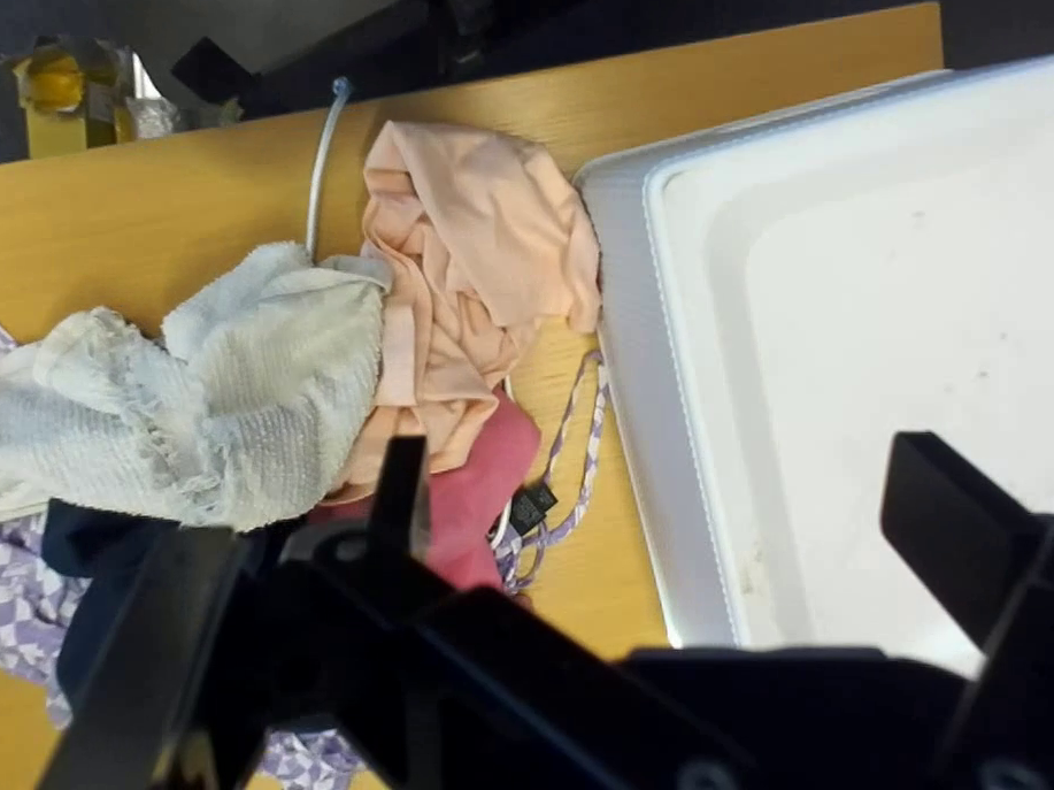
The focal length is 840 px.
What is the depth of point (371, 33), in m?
0.457
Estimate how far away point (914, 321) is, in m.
0.441
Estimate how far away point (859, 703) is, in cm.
8.7
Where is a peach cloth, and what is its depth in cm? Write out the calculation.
Pixel: (478, 228)
Endpoints: (456, 467), (494, 133)
Apparent span = sqrt((494 - 456)^2 + (467 - 133)^2) = 336 px
Physical span: about 21.2 cm
Distance from the camera = focal length * physical span / apparent span = 840 * 21.2 / 336 = 53.0 cm
